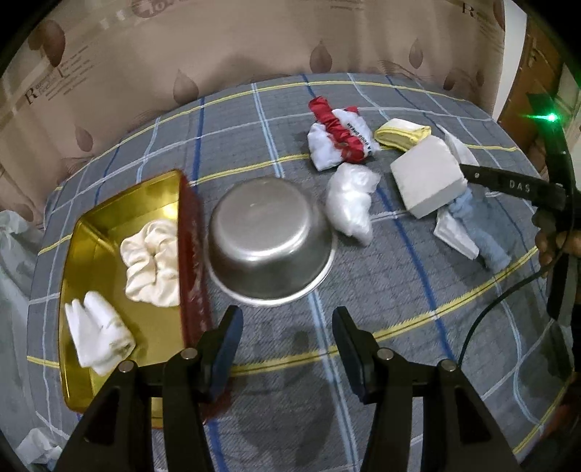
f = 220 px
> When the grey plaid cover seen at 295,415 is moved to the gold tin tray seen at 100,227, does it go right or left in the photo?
left
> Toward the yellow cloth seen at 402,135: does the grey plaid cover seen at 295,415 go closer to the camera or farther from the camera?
farther
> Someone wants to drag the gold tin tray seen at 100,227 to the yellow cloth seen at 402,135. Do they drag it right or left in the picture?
right
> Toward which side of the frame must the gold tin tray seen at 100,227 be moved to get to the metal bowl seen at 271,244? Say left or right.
right
